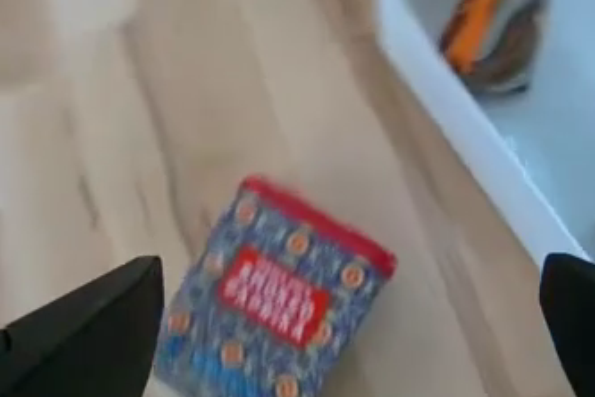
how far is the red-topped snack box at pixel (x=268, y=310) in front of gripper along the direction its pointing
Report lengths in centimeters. 7.8 cm.
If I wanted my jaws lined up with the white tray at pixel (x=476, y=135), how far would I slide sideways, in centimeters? Right: 5.5 cm.
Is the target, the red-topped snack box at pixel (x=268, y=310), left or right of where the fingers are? Left.
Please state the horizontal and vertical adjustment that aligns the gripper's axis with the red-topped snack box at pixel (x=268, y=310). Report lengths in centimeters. Left: 2.2 cm and down: 5.8 cm.
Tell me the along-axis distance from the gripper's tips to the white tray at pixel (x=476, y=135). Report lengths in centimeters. 11.3 cm.
